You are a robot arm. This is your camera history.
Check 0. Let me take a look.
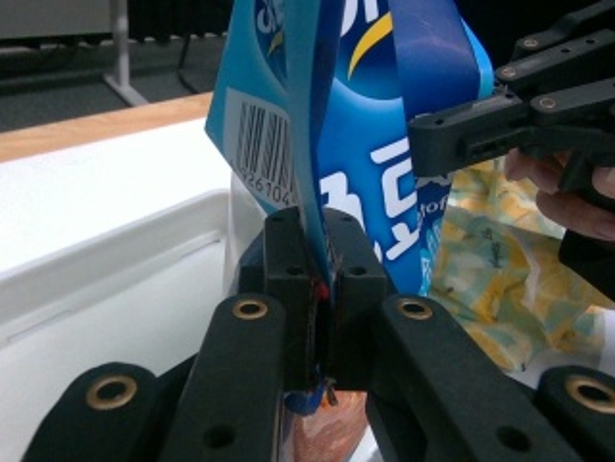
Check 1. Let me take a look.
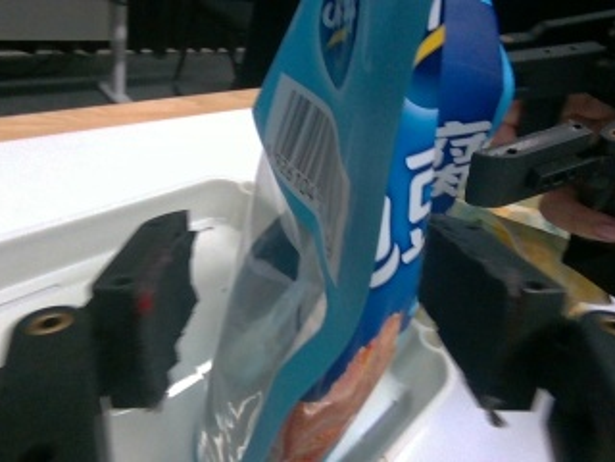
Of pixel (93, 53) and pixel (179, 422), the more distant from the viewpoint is pixel (93, 53).
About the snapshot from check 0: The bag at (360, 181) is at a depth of 12.1cm.
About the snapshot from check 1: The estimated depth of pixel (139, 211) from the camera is 26.6cm.
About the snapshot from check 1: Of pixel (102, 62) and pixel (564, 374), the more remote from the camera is pixel (102, 62).
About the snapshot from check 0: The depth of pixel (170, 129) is 42.9cm.
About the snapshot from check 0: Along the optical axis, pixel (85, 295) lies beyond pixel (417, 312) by 17.3cm.
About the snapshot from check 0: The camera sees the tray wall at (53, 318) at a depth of 23.5cm.
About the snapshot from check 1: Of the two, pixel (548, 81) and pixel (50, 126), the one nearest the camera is pixel (548, 81).
